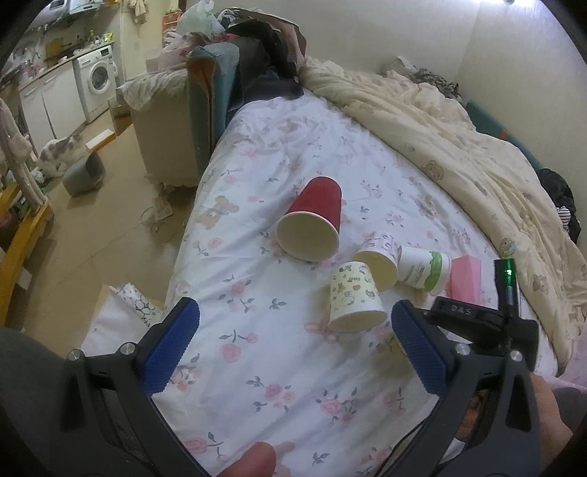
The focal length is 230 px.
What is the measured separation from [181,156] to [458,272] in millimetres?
915

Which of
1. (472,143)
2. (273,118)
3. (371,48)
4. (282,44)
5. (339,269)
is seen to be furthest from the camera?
(371,48)

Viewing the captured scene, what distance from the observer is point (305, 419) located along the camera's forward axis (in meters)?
0.180

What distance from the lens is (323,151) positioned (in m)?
0.483

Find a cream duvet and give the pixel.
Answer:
(458, 146)

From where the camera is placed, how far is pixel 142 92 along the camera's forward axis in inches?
18.96

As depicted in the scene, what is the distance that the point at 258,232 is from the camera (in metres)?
0.319

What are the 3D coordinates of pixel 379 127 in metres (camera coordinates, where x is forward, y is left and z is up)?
(0.593, -0.257, 0.326)

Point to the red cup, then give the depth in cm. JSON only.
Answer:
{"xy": [315, 219], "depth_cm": 27.0}

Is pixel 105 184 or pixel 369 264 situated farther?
pixel 105 184

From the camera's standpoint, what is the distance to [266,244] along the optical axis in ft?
1.039

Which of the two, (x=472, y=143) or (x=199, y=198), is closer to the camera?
(x=199, y=198)

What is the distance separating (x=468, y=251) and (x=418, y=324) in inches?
17.40

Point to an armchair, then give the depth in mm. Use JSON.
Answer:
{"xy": [165, 121], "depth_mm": 603}

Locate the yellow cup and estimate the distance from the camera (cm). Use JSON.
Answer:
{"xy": [354, 297], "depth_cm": 23.2}

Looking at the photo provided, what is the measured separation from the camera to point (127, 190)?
947 mm

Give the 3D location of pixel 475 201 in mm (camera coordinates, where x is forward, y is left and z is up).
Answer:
(427, -450, 85)

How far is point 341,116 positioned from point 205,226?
1.963 ft

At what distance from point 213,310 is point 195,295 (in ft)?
0.090

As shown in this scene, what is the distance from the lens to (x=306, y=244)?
0.985ft

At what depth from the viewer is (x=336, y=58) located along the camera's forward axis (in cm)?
116.3
